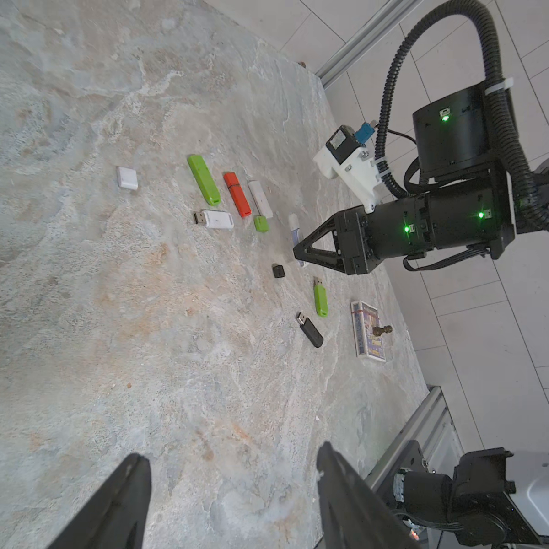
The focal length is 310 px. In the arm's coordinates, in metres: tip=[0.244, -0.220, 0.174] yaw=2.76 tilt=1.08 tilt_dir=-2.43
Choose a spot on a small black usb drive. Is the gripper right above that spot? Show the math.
Small black usb drive: at (311, 332)
Going straight down, the gripper lands at: (81, 451)
Offset right in the picture ~ 0.262 m
Offset up in the picture ~ 0.126 m
Picture right, in the arm's axes = (cos(yaw), sin(yaw)) = (cos(2.76), sin(2.76)) = (-0.928, 0.372)
Picture up, in the arm's axes = (-sin(yaw), cos(yaw)) = (-0.372, -0.928)
Move = offset right * picture right + offset up * picture up = 0.262 * (-0.928, 0.372) + 0.126 * (-0.372, -0.928) = (-0.290, -0.019) m
Target = tip + move = (0.244, -0.220) + (-0.290, -0.019) = (-0.046, -0.239) m
Length of the move = sqrt((-0.290)**2 + (-0.019)**2) = 0.291 m
Lined up (within 0.02 m)? 0.291 >= 0.02, so no
